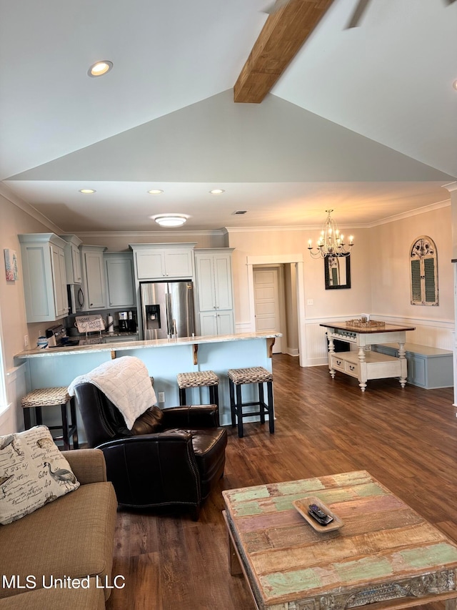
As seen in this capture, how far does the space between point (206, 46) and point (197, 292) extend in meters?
4.00

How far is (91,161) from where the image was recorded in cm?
347

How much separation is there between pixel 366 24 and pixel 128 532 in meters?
3.80

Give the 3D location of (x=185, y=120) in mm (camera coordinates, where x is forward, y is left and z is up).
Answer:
(3658, 411, 1751)

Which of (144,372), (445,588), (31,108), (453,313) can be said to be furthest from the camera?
(453,313)

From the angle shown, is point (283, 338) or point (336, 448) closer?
point (336, 448)

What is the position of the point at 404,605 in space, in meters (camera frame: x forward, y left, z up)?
(1.44, -0.66, -1.12)

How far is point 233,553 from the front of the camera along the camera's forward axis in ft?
6.53

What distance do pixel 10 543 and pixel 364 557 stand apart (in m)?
1.44

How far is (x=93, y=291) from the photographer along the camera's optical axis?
6105 millimetres

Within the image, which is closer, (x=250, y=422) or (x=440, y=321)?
(x=250, y=422)

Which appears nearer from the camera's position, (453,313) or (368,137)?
(368,137)

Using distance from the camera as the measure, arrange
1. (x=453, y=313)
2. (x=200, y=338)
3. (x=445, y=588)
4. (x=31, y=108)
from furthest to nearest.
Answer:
(x=453, y=313)
(x=200, y=338)
(x=31, y=108)
(x=445, y=588)

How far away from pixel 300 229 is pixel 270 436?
4.20 m

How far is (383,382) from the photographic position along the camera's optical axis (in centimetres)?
582

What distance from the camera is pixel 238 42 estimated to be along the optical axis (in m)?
2.90

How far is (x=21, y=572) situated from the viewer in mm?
1476

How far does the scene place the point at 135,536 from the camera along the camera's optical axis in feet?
7.78

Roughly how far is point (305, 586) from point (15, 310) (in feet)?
10.8

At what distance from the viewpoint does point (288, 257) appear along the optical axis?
695 centimetres

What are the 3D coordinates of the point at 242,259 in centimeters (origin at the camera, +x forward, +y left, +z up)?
(684, -25, 81)

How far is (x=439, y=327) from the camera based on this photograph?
561 cm

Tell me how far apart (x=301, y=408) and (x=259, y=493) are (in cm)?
290
